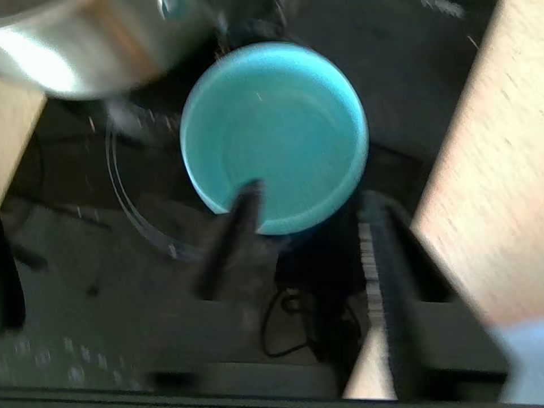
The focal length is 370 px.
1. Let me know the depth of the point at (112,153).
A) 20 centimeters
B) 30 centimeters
B) 30 centimeters
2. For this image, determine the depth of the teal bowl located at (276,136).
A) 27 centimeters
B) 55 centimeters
A) 27 centimeters
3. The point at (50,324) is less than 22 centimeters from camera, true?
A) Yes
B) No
B) No
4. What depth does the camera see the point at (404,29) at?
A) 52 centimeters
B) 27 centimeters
B) 27 centimeters
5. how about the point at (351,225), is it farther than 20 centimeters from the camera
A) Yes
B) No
A) Yes
